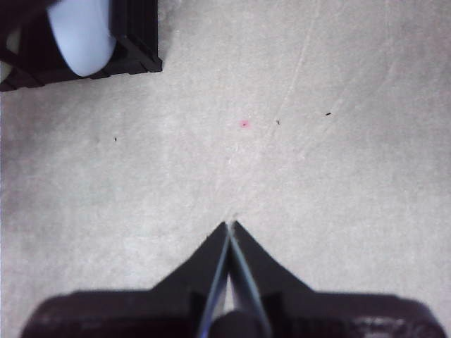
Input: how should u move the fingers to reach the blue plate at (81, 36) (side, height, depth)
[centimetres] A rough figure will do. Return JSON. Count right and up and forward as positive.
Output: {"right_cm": -12, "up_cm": 8, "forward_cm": 17}
